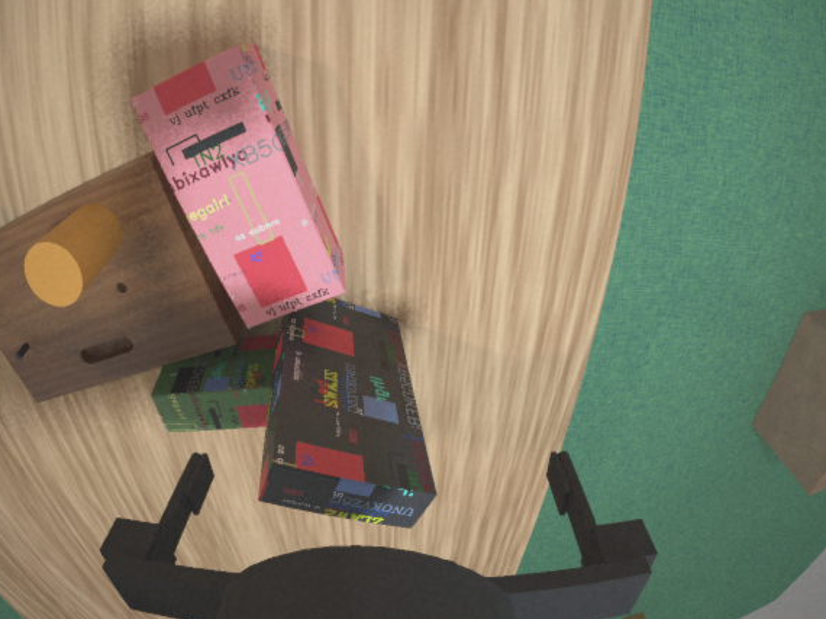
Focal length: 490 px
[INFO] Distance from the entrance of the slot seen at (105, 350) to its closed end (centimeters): 0.7
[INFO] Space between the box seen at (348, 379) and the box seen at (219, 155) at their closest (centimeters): 0.6
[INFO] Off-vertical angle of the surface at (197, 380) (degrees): 0
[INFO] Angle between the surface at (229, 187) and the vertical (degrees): 90
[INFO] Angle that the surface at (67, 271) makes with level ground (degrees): 0
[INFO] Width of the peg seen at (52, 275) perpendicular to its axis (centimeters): 2.8
